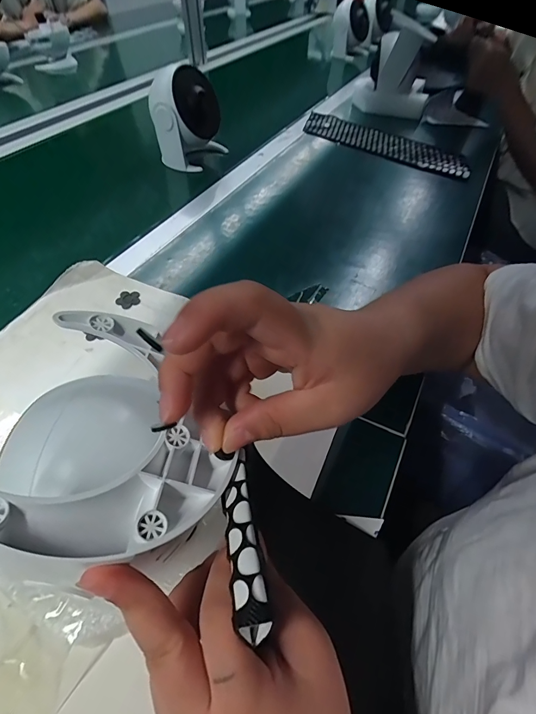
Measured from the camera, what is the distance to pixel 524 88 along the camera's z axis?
28.17 inches

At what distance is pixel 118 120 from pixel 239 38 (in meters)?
1.665

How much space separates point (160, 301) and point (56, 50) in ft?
3.738

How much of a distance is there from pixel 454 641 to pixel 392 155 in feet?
2.324

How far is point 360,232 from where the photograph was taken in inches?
20.24

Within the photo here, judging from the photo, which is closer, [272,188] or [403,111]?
[272,188]

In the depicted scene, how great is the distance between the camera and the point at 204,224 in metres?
0.511

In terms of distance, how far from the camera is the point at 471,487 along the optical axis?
602mm

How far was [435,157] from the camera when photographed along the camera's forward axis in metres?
0.641

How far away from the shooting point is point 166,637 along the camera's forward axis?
0.463ft

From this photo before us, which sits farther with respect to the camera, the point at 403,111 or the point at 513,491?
the point at 403,111

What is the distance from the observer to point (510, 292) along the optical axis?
270mm

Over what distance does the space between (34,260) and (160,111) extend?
0.309 metres

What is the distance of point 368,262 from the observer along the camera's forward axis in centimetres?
46.2

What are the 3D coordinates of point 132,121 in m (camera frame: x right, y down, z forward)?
(-0.225, -0.392, 0.621)

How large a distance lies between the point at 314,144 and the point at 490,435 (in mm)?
598

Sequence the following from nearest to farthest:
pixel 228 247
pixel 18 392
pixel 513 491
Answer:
1. pixel 513 491
2. pixel 18 392
3. pixel 228 247

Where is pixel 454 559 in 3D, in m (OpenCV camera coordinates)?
(0.121, 0.132, 0.243)

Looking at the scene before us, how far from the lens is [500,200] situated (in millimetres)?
760

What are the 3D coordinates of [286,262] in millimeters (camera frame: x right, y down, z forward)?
(23, -119, 466)

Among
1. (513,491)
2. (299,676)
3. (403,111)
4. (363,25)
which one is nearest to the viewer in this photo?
(299,676)

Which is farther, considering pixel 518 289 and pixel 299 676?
pixel 518 289

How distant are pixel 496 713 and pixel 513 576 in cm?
6.1
